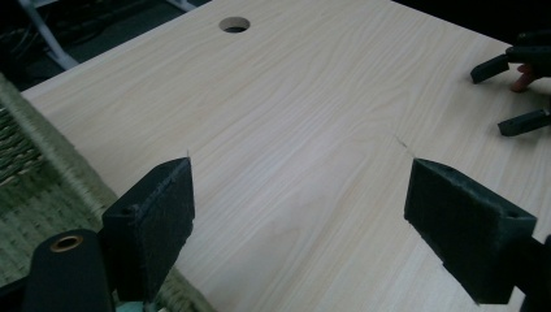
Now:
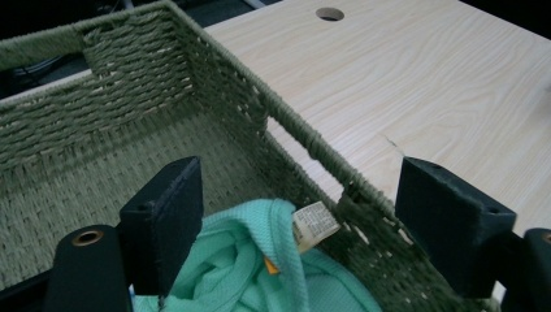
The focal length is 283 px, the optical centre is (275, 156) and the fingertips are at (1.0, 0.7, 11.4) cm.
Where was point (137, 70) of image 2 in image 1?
out of view
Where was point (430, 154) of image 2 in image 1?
[343, 178]
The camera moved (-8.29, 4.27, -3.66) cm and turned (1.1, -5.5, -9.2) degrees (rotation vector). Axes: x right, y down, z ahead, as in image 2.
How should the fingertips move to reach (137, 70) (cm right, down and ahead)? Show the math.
Same point in image 1: out of view, so can't triangulate
Depth ≈ 28.3 cm
Right of the camera ≈ -14.0 cm
Down from the camera ≈ -8.6 cm
From the fingertips = (right, down, depth) − fingertips = (-14.0, -8.6, 28.3) − (1.0, 0.7, 11.4) = (-15.0, -9.3, 16.9) cm
Would the fingertips close on that exact spot? no
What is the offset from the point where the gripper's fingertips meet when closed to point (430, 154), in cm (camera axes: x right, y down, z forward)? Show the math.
Same point in image 1: (343, 178)
Lens distortion: small
Corrected for the turn = (343, 178) rotated by (-1.1, 5.5, 9.2) degrees = (368, 197)
Disparity in x = 368 − 430 = -62 px
Pixels from centre = 368 − 275 = 93 px
Depth = (focal length × move right − pixels from centre × move ahead) / disparity = (283 × (-8.29) − 93 × (-3.66)) / (-62) = (-2346.07 − (-340.38)) / (-62) = -2005.69 / (-62) = 32.3 cm
Right of the camera ≈ 17.8 cm
Down from the camera ≈ -0.3 cm
From the fingertips = (right, down, depth) − fingertips = (17.8, -0.3, 32.3) − (1.0, 0.7, 11.4) = (16.8, -1.0, 20.9) cm
Would the fingertips close on that exact spot? no
